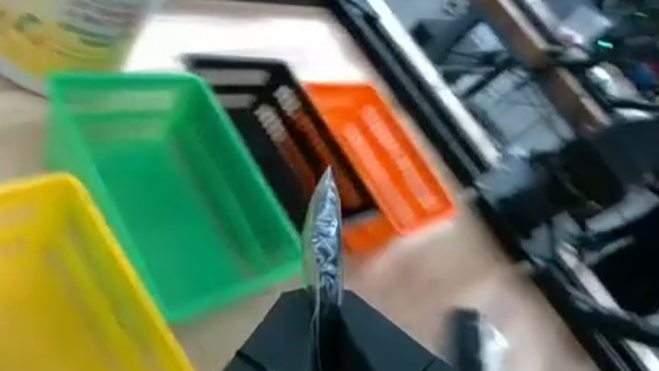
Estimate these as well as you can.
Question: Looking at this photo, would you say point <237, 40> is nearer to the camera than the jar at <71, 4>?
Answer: nope

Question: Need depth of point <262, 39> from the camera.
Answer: Maybe 56.7 centimetres.

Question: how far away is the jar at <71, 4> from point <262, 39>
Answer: 29.9 centimetres

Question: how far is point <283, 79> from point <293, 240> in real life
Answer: It comes to 17.7 centimetres.

